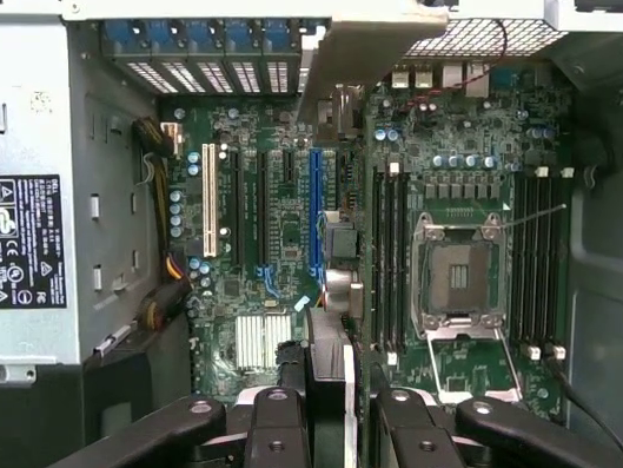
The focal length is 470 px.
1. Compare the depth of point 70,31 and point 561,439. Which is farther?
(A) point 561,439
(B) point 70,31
(B)
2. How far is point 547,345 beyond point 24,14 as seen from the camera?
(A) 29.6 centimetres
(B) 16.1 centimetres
(B)
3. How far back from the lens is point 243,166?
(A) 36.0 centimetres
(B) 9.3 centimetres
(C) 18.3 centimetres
(A)
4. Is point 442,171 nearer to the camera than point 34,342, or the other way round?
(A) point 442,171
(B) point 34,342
(B)
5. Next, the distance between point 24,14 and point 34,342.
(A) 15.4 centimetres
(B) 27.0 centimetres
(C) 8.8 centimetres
(A)
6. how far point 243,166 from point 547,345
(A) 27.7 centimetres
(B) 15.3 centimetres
(A)
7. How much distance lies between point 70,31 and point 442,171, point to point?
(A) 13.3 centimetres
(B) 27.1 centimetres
(B)
